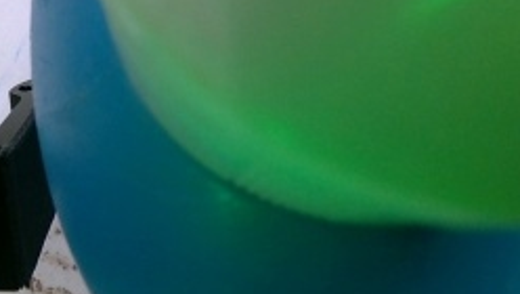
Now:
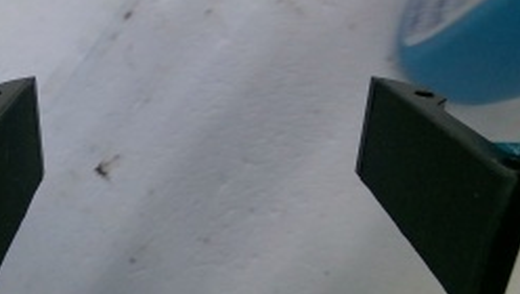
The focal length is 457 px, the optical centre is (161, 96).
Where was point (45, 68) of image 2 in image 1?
out of view
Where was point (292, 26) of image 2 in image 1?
out of view
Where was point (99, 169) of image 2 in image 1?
out of view
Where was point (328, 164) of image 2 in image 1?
out of view
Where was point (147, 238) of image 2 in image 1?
out of view
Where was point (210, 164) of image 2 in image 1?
out of view
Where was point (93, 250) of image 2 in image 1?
out of view
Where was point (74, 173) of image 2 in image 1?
out of view
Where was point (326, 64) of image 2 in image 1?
out of view
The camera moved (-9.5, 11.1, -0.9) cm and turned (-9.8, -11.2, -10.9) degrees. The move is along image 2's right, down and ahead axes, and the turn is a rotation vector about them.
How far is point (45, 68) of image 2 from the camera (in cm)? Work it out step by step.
In image 1: out of view, so can't triangulate
Depth by eye ≈ 22.7 cm
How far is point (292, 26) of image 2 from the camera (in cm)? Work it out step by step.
In image 1: out of view, so can't triangulate
Depth by eye ≈ 21.0 cm
